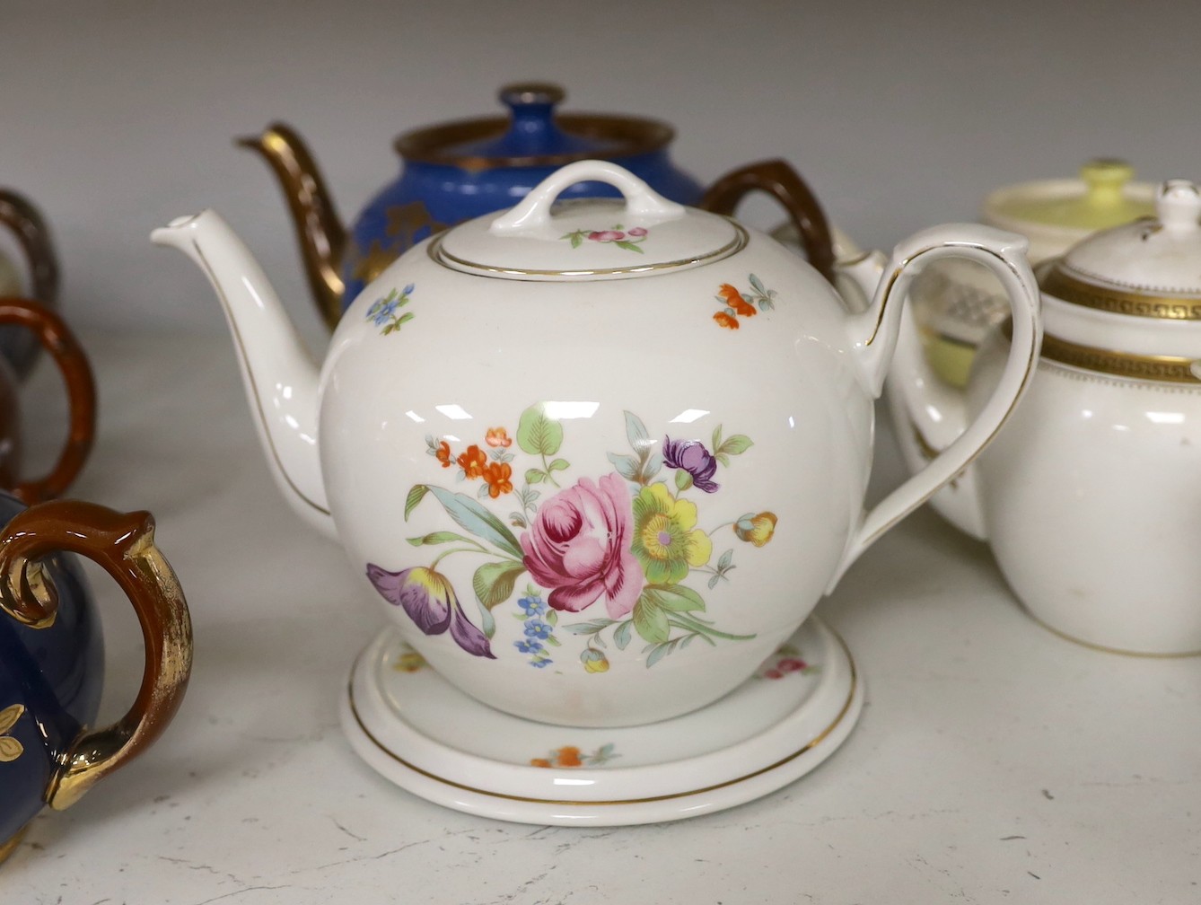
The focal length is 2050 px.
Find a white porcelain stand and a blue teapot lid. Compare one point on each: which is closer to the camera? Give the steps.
White porcelain stand: at (600, 759), depth ≈ 58.0 cm
Blue teapot lid: at (533, 135), depth ≈ 74.0 cm
Depths: 58.0 < 74.0
Closer to the camera: white porcelain stand
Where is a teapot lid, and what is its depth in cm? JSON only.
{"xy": [587, 232], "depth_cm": 57.0}
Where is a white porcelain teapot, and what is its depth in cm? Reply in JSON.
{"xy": [597, 437], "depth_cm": 53.4}
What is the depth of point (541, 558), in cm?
54.2
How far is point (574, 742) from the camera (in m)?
0.588
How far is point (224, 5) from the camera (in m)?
0.940
